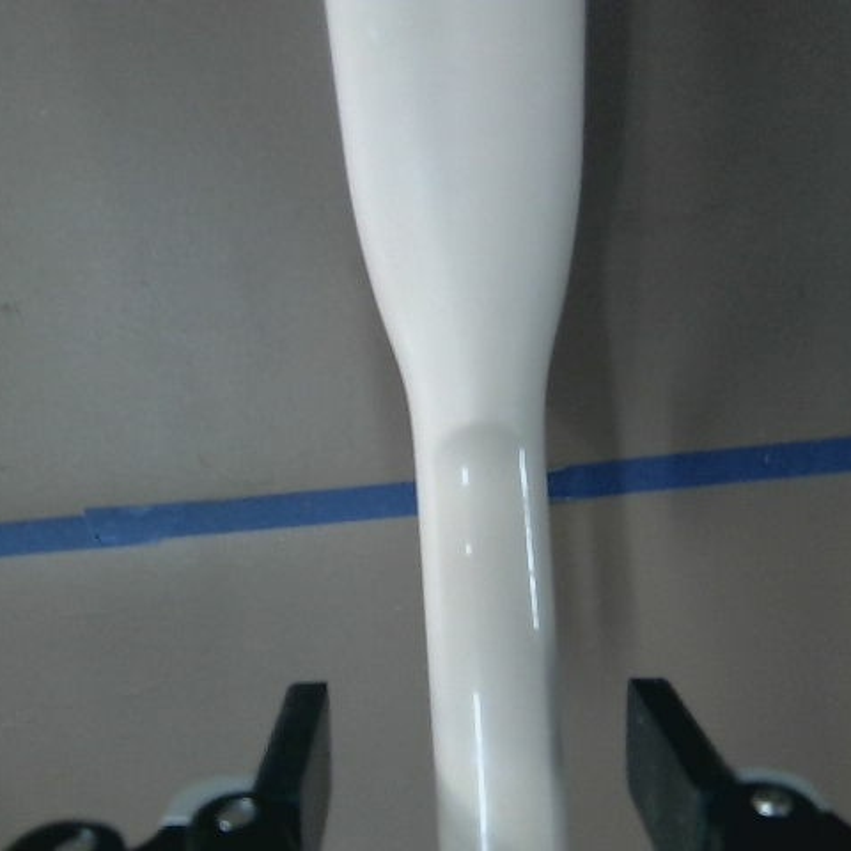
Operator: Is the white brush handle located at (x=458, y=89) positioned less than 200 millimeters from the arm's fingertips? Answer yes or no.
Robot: Yes
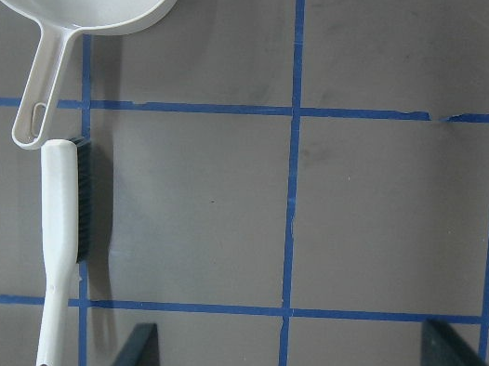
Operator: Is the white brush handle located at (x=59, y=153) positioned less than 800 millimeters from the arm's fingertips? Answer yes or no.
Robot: Yes
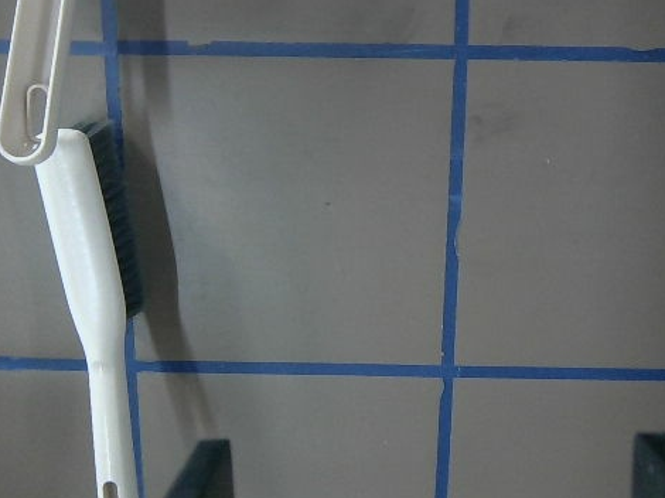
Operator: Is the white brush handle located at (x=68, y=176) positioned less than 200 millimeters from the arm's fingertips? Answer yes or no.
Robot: No
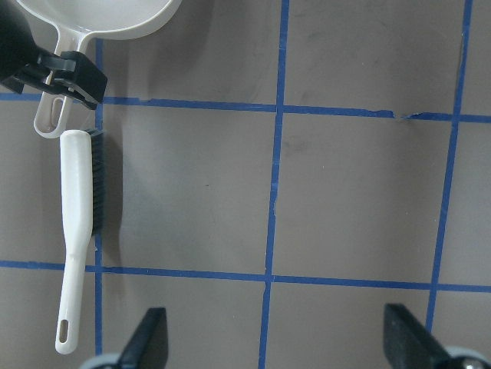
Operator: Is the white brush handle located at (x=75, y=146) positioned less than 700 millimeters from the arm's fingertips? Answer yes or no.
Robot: Yes
